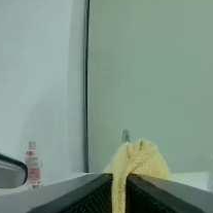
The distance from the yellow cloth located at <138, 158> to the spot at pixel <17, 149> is 852mm.
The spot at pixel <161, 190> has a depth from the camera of 78mm.
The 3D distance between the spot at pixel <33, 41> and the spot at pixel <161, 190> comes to 897mm.
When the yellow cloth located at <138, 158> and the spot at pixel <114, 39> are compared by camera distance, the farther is the spot at pixel <114, 39>.
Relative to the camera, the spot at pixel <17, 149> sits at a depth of 777mm.
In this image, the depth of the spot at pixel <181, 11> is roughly 735mm.
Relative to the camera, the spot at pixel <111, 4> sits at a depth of 830mm.
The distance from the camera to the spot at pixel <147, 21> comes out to 780mm.
